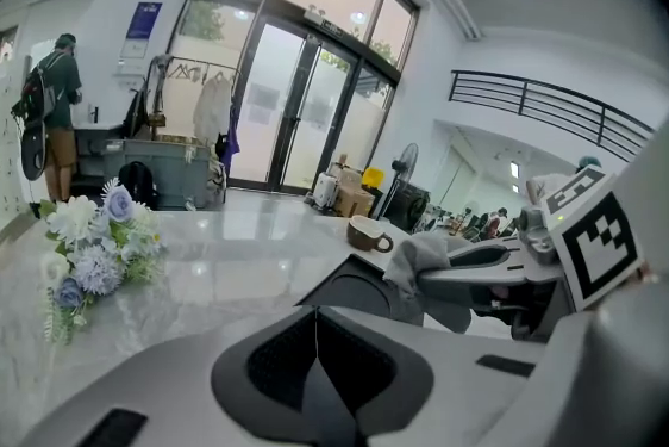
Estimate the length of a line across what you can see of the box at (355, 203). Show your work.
True size ≈ 56.3 cm
Endpoints: (335, 198), (370, 208)
Size in pixels = √((370 − 335)² + (208 − 198)²) = 36 px
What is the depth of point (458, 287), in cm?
12.4
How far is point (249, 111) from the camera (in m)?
2.103
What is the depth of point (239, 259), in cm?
30.6
